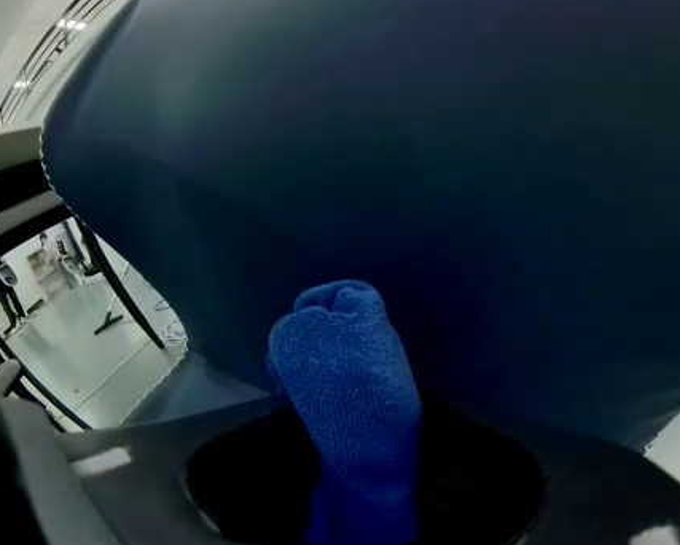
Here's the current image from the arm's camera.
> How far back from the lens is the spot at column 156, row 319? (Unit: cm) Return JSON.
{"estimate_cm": 123.3}
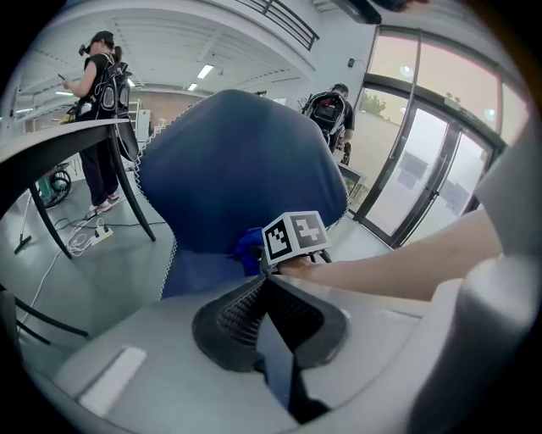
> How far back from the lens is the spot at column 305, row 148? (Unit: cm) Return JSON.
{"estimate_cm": 26.7}
